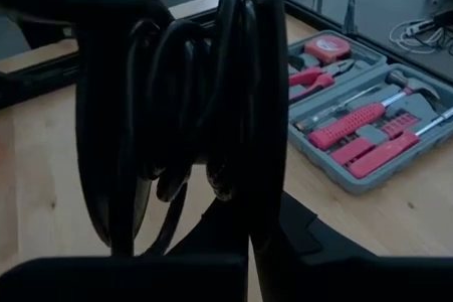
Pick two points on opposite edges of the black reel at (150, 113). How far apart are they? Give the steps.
Actual size ~ 5.0 cm
Edge pixels: (76, 118), (286, 106)
Apparent size = sqrt((286 - 76)**2 + (118 - 106)**2) = 210 px
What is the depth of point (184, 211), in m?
0.335
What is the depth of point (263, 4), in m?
0.079
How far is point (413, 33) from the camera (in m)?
2.080
